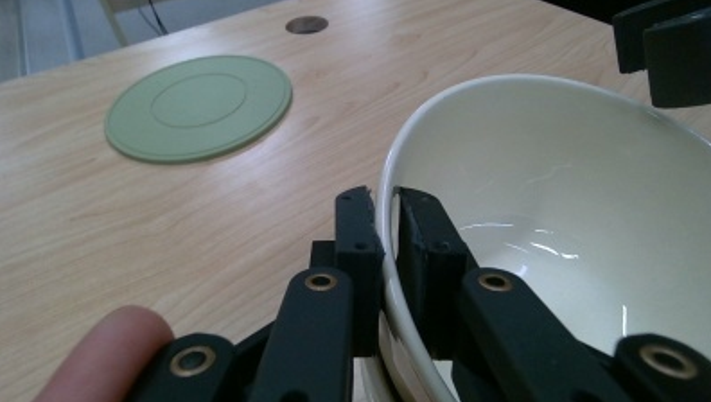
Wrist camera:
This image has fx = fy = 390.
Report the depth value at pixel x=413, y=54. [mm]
about 384 millimeters
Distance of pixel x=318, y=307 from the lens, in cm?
about 6.3 centimeters
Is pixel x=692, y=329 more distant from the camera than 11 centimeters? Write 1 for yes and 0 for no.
1
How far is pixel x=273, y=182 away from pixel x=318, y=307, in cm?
about 21.7 centimeters
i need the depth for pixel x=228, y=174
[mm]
about 279 millimeters
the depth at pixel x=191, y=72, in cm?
about 37.0 centimeters
